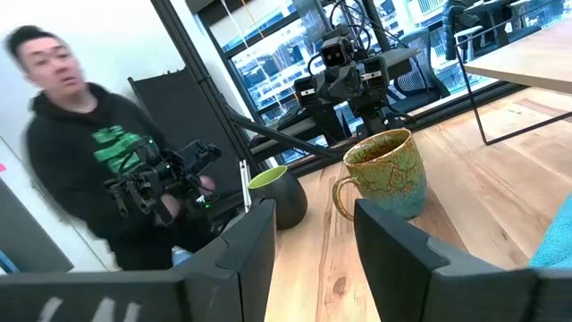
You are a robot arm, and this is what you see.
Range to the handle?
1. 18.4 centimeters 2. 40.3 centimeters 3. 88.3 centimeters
2. 40.3 centimeters
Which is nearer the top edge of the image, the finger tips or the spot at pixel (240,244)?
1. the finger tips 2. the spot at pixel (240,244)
1. the finger tips
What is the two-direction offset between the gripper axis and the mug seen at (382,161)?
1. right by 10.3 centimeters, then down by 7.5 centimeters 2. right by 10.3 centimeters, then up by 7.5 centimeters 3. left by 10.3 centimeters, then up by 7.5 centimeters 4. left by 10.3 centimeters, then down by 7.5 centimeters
1. right by 10.3 centimeters, then down by 7.5 centimeters
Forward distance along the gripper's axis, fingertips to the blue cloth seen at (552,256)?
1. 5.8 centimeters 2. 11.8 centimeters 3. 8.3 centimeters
2. 11.8 centimeters
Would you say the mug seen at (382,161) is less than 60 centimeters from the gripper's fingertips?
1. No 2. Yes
2. Yes
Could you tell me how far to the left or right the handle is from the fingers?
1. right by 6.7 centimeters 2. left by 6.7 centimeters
1. right by 6.7 centimeters
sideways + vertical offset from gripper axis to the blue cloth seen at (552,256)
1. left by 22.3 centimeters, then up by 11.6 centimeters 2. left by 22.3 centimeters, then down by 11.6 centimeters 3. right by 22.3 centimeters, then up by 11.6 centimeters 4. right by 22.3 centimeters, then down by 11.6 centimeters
4. right by 22.3 centimeters, then down by 11.6 centimeters
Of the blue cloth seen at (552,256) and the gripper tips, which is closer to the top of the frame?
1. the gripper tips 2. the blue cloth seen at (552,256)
1. the gripper tips
